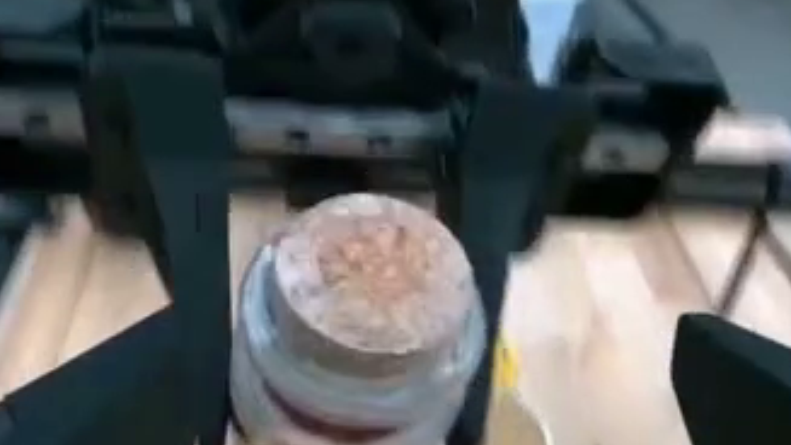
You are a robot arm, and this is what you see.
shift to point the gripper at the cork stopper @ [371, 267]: left by 0.01 metres / up by 0.01 metres
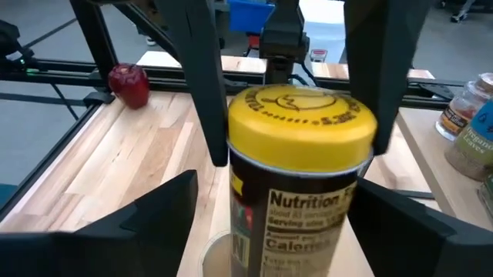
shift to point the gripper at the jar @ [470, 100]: right by 0.19 metres / up by 0.01 metres
